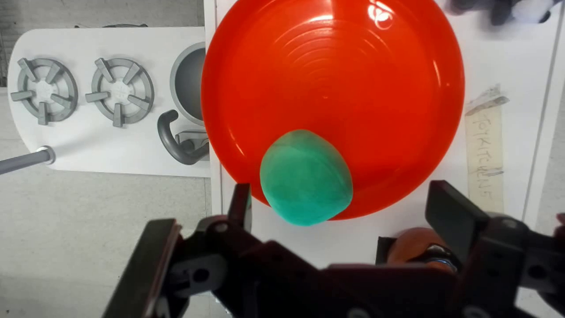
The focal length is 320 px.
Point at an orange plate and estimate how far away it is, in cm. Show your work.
Location: (340, 69)
Endpoints: (202, 109), (461, 109)
Apparent size = 461 - 202 = 259 px
Real size ~ 18.1 cm
Depth = focal length * real size / apparent size = 320 * 18.1 / 259 = 22.4 cm
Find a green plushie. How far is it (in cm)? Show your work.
Location: (305, 175)
Endpoints: (278, 139), (330, 217)
Apparent size = sqrt((330 - 278)**2 + (217 - 139)**2) = 94 px
Real size ~ 6.1 cm
Depth = focal length * real size / apparent size = 320 * 6.1 / 94 = 20.8 cm
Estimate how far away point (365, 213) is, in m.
0.235
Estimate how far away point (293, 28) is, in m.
0.237
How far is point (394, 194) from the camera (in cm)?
23.2
